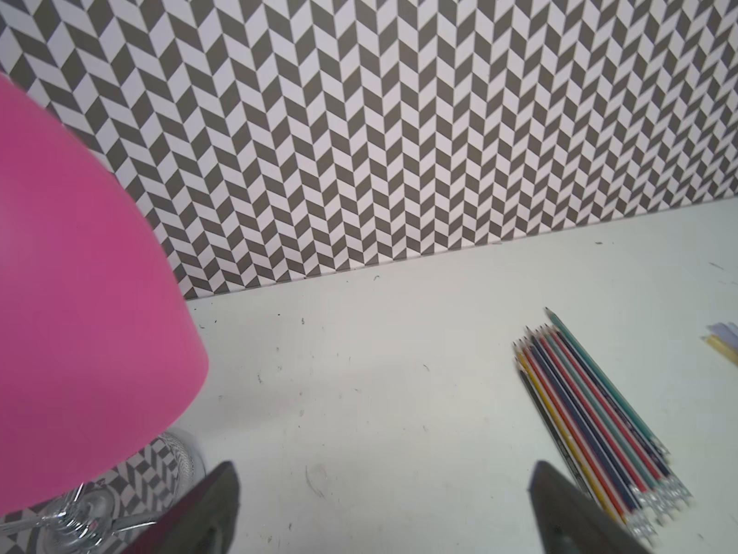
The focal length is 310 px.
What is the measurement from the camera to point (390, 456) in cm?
25.4

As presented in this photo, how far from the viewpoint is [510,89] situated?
17.63 inches

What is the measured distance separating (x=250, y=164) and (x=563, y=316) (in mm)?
432

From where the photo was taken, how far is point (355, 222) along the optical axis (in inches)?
19.17

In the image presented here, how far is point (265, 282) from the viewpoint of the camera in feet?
1.631

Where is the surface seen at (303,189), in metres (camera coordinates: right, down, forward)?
(-0.092, -0.114, 0.448)

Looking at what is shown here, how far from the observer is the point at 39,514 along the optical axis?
0.205 m

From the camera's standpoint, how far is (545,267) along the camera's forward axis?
17.85 inches

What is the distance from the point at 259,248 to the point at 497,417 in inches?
14.84

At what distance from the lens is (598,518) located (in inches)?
2.55

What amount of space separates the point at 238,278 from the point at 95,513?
1.025 feet

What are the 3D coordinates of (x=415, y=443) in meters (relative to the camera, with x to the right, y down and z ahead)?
(0.040, 0.136, 0.262)

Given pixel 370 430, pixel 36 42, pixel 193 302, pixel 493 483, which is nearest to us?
pixel 493 483

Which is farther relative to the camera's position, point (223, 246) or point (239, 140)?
point (223, 246)

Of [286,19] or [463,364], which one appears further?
[286,19]

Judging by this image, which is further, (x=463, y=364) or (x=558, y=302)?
(x=558, y=302)

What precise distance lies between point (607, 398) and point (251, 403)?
0.340m

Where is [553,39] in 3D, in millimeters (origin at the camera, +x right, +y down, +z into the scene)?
(243, -293, 430)

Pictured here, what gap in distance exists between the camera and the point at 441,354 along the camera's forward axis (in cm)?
34.0

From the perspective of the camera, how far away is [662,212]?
0.601 meters

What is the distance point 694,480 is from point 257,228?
51.0cm

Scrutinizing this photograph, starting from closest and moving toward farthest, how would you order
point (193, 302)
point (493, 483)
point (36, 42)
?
point (493, 483) → point (36, 42) → point (193, 302)

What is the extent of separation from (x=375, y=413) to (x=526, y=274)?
296 millimetres
